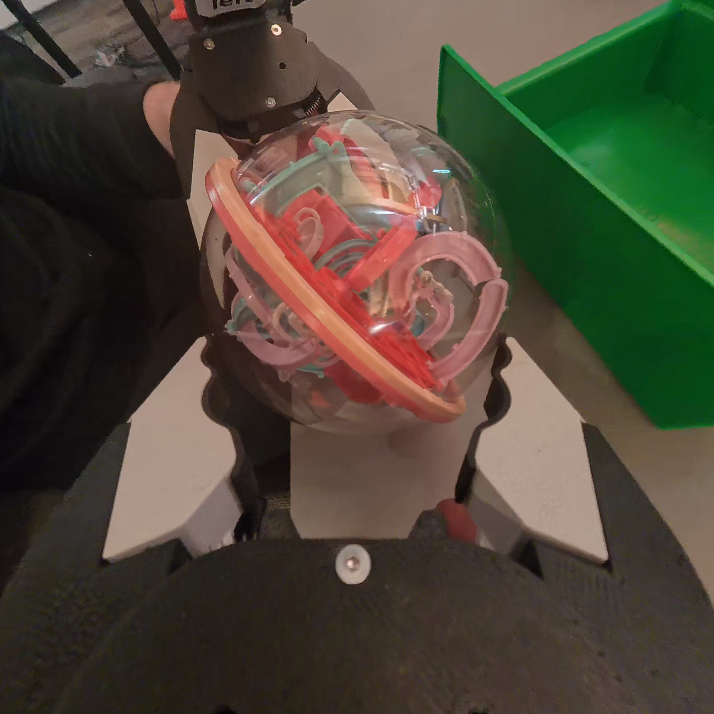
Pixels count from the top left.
what is distance between the maze ball located at <347, 271> and the green bin located at <599, 192>
Answer in m.
Answer: The distance from the maze ball located at <347, 271> to the green bin located at <599, 192> is 0.125 m.
Judging by depth only, is the green bin located at <599, 192> nearer to the viewer than the maze ball located at <347, 271>?
Answer: no
Is the spot at <88, 330> or is the spot at <124, 202> the farther one from the camera?
Answer: Of the two, the spot at <88, 330> and the spot at <124, 202>, the farther is the spot at <124, 202>.
Determine the distance from the spot at <88, 330> to the spot at <196, 676>. Answer in m.
Answer: A straight line from the spot at <88, 330> to the spot at <196, 676> would be 0.310 m long.
What's the depth to the spot at <196, 676>? Answer in m.
Answer: Seen from the camera, the spot at <196, 676> lies at a depth of 0.038 m.
